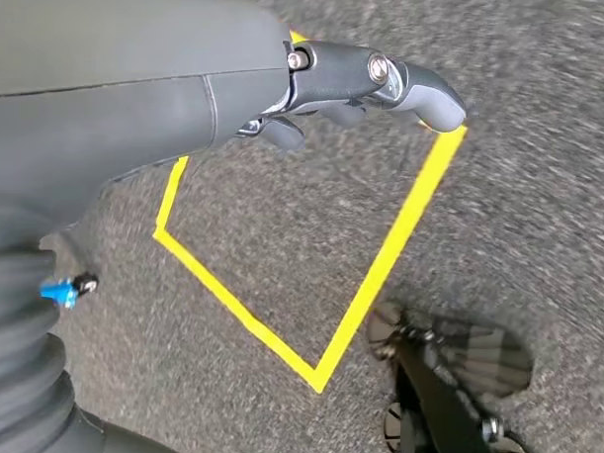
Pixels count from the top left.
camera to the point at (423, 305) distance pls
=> 0.418 metres
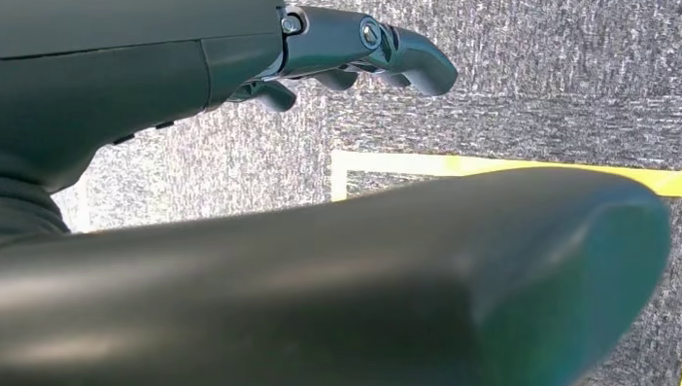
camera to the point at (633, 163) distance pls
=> 0.337 metres
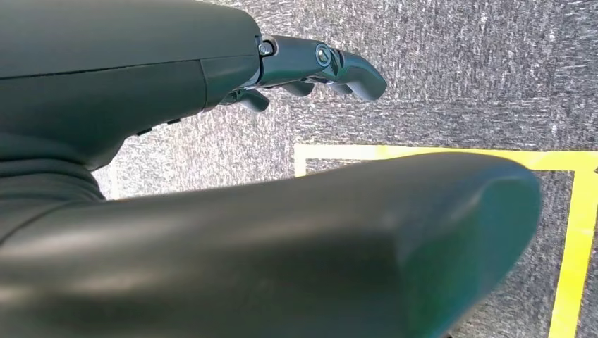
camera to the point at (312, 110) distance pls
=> 0.452 metres
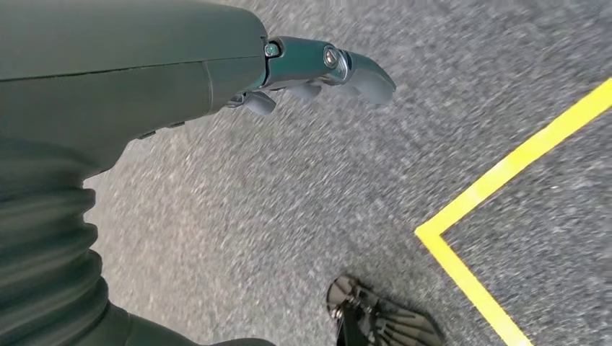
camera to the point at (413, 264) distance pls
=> 0.391 metres
